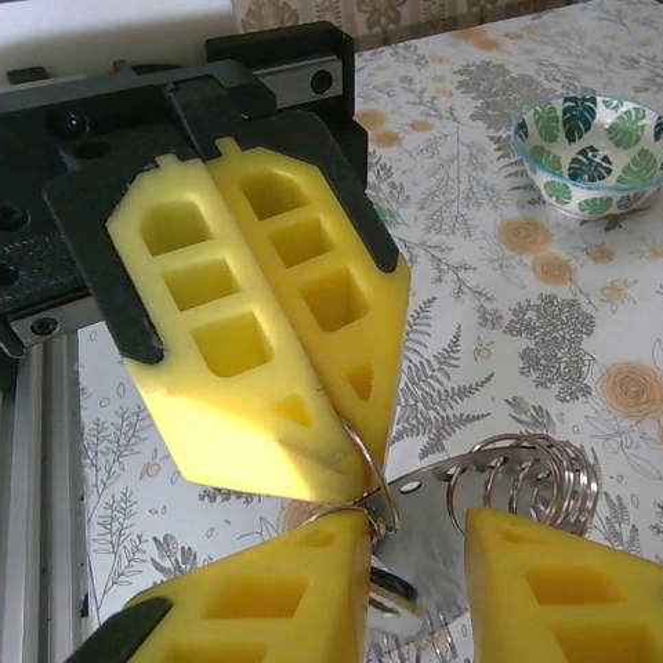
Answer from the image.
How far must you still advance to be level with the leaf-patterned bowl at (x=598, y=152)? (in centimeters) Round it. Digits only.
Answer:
39
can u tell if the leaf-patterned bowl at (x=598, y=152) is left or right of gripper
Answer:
right
